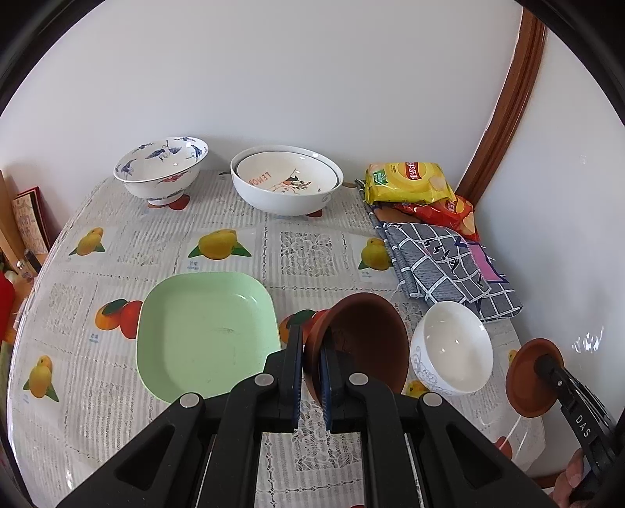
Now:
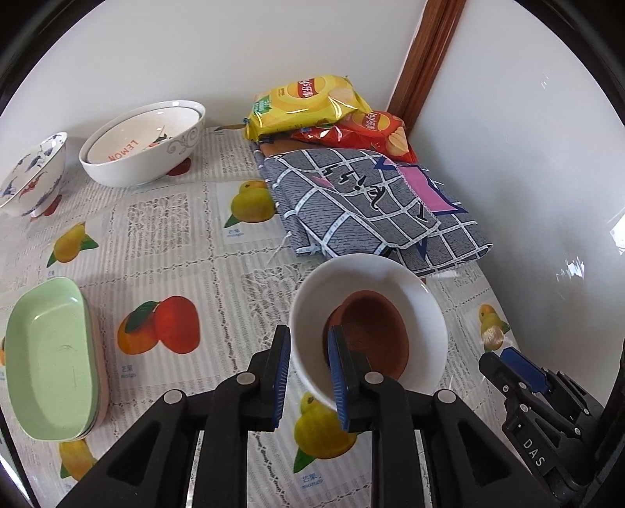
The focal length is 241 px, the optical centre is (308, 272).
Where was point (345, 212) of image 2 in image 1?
[444, 275]
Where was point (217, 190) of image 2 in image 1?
[351, 240]
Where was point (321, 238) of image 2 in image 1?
[428, 289]
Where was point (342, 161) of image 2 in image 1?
[435, 237]
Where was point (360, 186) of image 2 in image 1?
[445, 257]
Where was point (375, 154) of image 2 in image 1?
[454, 234]
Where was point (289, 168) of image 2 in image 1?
[408, 238]
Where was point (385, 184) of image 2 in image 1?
[459, 257]
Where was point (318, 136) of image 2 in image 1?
[413, 209]
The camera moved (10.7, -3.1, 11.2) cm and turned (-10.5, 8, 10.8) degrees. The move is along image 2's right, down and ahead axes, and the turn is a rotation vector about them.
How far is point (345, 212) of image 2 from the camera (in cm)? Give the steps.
Same point in image 1: (444, 275)
Lens distortion: too large to triangulate
Depth by eye ≈ 20.0 cm
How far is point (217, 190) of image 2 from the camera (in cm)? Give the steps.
Same point in image 1: (351, 240)
Lens distortion: too large to triangulate
Depth by eye ≈ 26.1 cm
